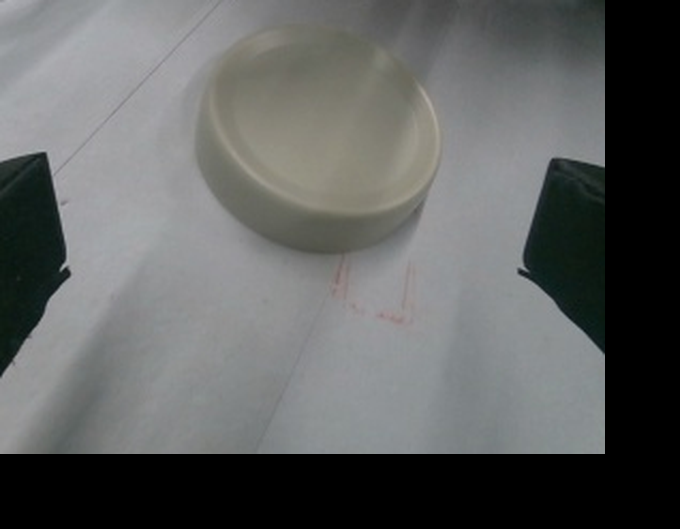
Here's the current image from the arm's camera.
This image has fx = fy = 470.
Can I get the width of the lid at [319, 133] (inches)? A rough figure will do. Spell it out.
Three inches
